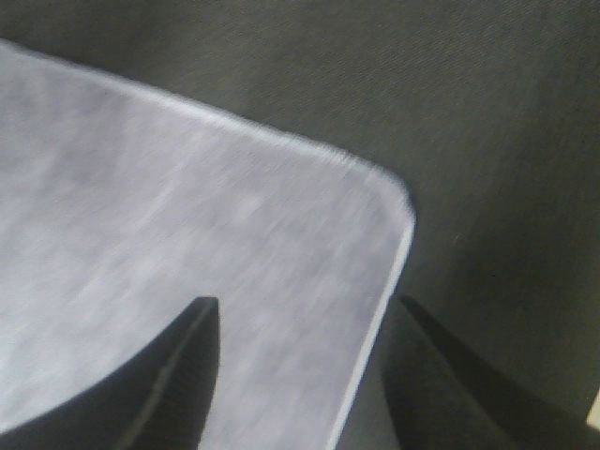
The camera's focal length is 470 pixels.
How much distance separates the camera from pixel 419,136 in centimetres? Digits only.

27.3

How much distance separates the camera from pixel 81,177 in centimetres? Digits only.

28.7

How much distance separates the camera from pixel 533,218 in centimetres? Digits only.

26.9

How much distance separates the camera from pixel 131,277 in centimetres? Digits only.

27.8

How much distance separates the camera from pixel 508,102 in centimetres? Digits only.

27.5

